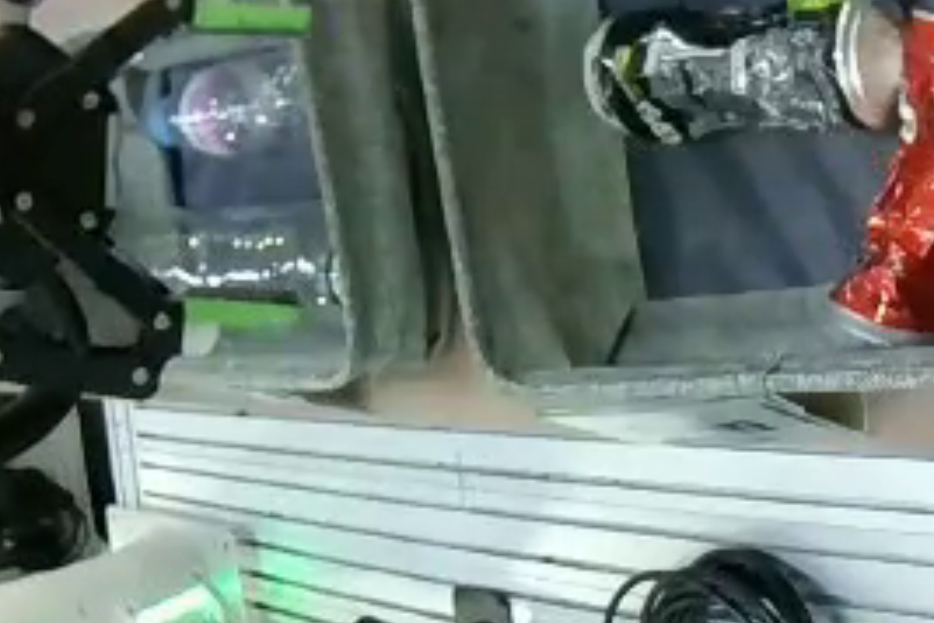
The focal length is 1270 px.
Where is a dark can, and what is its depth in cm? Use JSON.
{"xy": [809, 64], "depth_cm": 45.9}
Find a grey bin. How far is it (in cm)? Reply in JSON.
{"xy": [589, 292], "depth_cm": 60.1}
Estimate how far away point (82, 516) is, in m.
2.688
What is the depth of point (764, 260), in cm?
53.9
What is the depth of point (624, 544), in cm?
81.6
